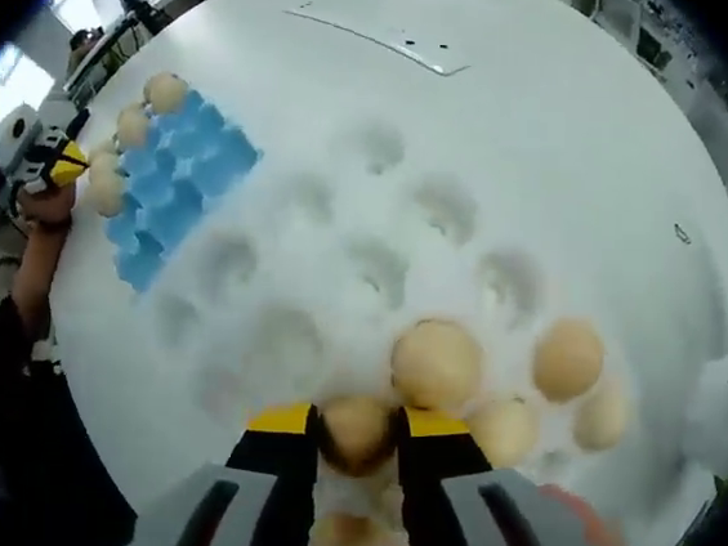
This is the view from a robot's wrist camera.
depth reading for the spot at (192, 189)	0.15 m
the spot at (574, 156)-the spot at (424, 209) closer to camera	The spot at (424, 209)
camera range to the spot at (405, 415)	0.10 m
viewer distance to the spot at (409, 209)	0.13 m
